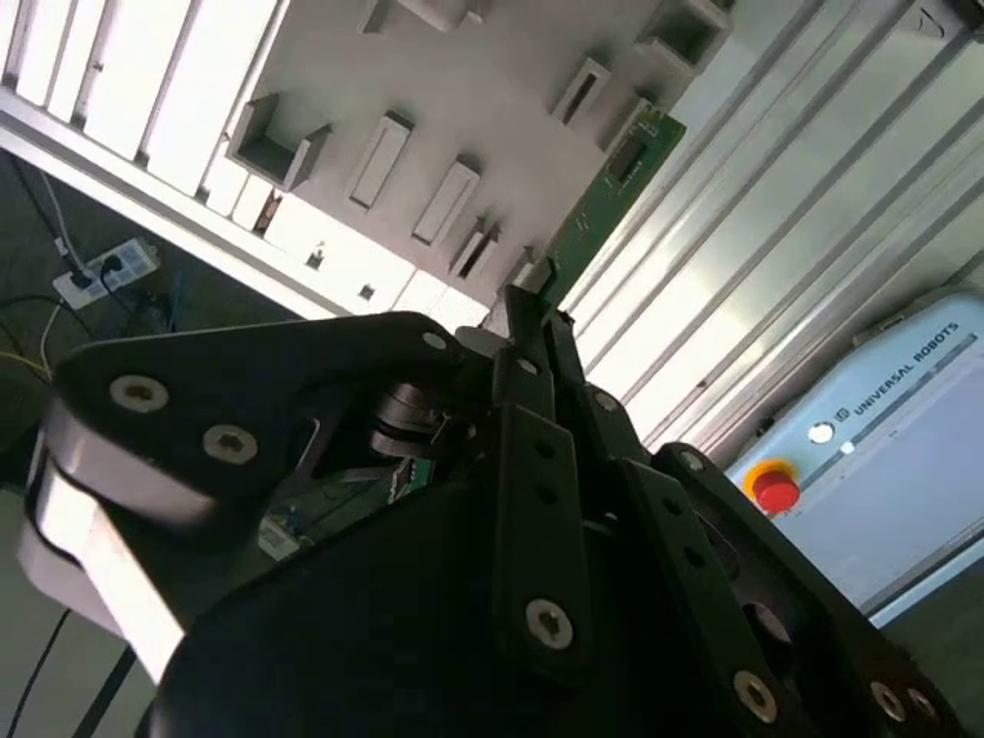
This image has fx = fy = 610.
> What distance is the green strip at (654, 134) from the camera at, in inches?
6.0
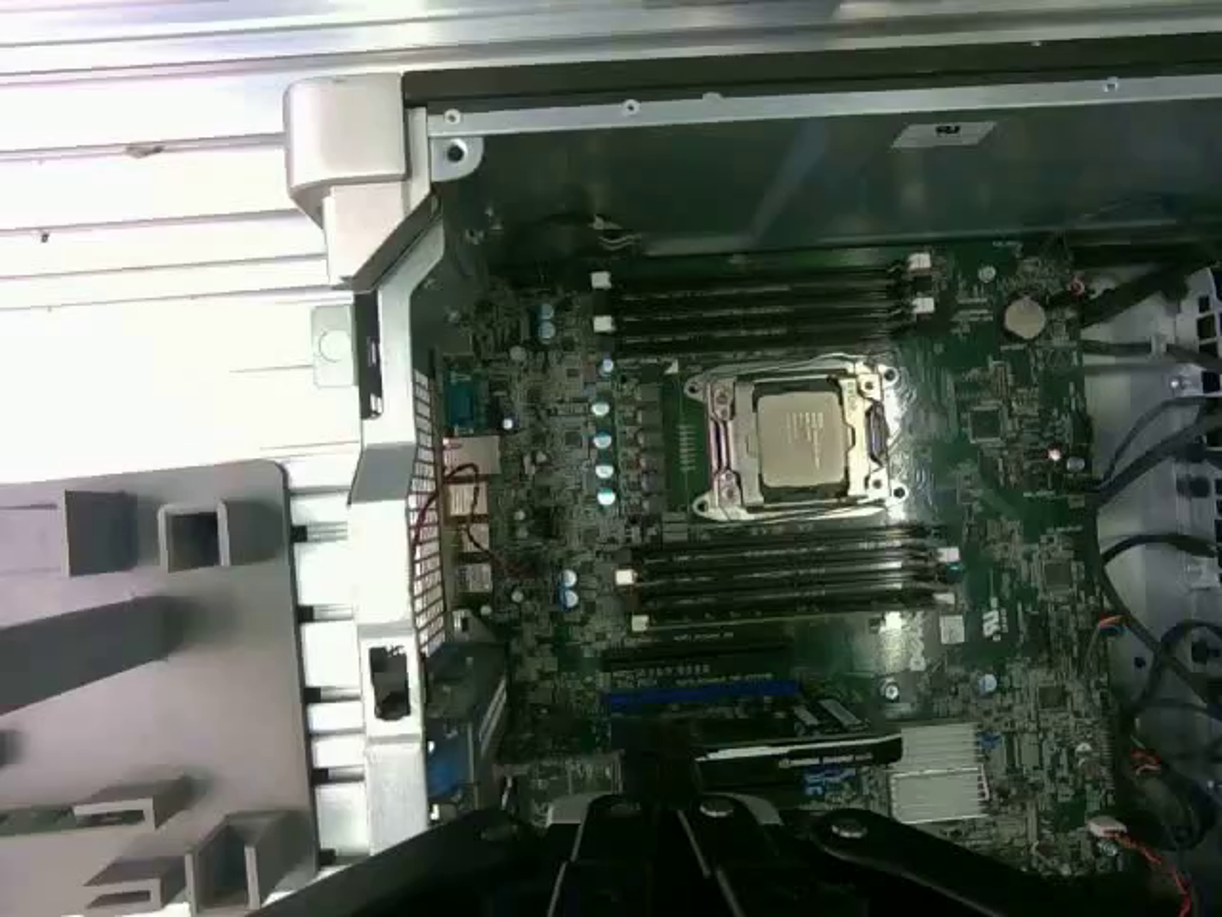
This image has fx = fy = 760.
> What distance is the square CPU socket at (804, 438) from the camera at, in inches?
13.8
